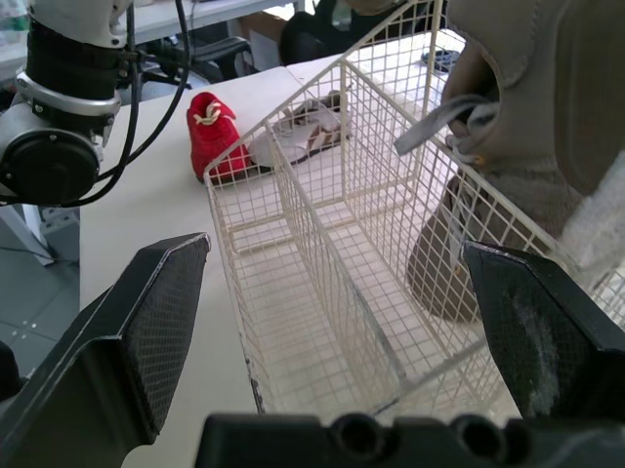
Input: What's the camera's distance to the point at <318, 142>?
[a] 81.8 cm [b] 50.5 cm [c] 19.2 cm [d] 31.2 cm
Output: b
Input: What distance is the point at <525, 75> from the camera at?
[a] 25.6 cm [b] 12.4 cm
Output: b
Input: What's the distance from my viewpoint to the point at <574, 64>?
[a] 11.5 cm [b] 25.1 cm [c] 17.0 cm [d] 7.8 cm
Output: a
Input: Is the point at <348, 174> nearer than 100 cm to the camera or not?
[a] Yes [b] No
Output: a
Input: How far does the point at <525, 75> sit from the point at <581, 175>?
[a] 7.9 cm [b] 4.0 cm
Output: b
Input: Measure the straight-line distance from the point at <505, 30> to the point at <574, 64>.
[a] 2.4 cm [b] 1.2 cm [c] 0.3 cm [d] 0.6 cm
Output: a
